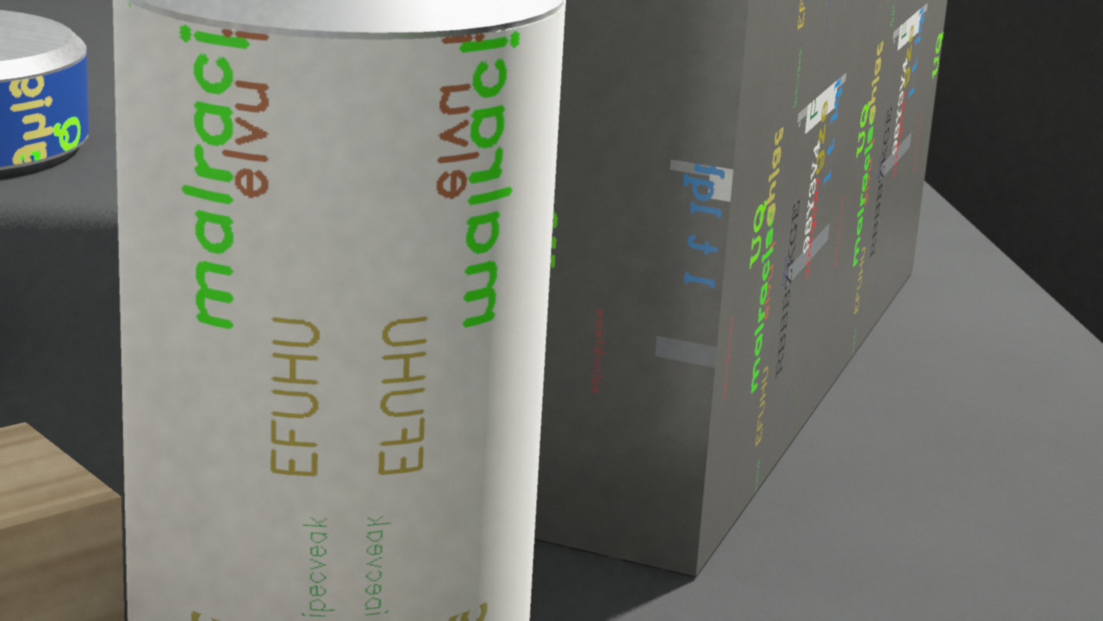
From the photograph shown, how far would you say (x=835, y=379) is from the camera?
464mm

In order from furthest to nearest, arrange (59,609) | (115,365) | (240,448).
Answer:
(115,365), (59,609), (240,448)

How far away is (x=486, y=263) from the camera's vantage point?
0.918 feet

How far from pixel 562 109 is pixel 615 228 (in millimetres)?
23

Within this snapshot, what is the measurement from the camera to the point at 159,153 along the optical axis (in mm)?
273

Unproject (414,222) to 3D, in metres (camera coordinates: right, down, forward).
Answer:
(-0.019, -0.012, 0.270)

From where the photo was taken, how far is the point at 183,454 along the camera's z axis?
0.939 ft

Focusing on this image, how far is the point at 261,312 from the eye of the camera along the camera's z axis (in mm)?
273

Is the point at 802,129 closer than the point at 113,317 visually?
Yes

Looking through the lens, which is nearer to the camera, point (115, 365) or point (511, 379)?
point (511, 379)

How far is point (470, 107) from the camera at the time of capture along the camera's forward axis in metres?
0.269

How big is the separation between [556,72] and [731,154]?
0.063 m

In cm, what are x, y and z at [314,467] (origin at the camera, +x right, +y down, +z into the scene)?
(-3.4, 2.3, 28.0)

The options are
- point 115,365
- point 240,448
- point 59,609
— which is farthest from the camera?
point 115,365

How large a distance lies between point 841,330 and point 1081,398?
0.060 m

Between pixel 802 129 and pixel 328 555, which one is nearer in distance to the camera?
pixel 328 555

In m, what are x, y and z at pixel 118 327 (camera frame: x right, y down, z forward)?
(-0.105, 0.004, 0.473)

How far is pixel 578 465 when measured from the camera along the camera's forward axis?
37.1cm

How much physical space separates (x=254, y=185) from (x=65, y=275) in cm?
25.3

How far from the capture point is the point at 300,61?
25.9 cm

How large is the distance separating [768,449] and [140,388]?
160 mm

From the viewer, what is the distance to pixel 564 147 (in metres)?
0.352

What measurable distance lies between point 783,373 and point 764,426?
1.4 centimetres
